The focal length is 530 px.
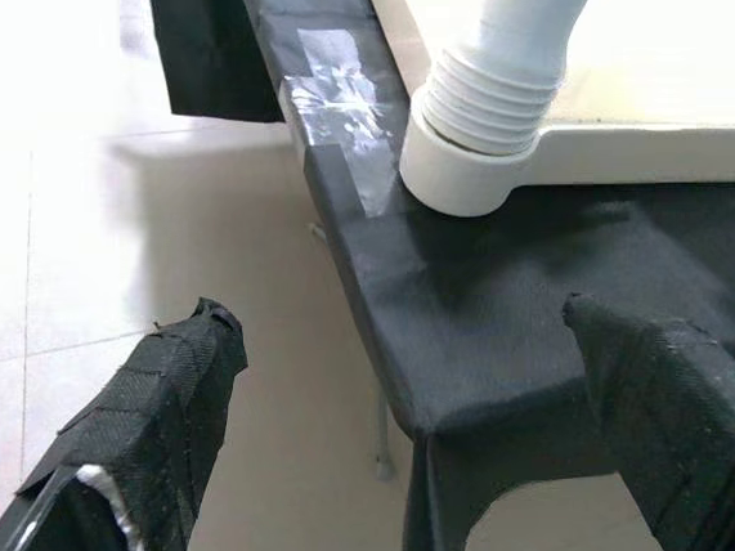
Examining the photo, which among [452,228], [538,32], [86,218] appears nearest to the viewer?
[538,32]

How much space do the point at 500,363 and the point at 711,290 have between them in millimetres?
116

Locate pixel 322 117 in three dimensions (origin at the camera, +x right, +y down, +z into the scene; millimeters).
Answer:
(-23, -82, 272)

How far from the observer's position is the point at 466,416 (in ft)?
0.63

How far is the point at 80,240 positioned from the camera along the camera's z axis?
0.95 meters

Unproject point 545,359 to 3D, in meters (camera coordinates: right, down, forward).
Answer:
(0.070, 0.033, 0.207)

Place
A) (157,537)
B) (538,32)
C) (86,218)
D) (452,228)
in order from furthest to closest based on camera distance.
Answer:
(86,218)
(452,228)
(538,32)
(157,537)

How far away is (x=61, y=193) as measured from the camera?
0.99 metres

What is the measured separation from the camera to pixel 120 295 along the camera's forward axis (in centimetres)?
90.6

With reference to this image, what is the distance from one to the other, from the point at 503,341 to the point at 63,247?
0.94 metres

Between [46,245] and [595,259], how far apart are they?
0.97 m

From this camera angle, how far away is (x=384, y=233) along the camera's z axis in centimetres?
23.4

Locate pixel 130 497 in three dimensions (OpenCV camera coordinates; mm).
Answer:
(-28, 27, 63)

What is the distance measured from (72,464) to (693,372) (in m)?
0.08

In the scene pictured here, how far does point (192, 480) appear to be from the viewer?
7.8 centimetres

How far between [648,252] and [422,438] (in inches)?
5.77

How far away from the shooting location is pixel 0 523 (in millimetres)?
55

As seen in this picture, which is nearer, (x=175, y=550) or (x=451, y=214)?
(x=175, y=550)

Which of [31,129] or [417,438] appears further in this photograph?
[31,129]

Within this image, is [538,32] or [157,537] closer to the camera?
[157,537]

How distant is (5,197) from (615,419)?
114.7 cm

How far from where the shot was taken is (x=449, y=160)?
0.22 metres

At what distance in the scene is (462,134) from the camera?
0.689 feet
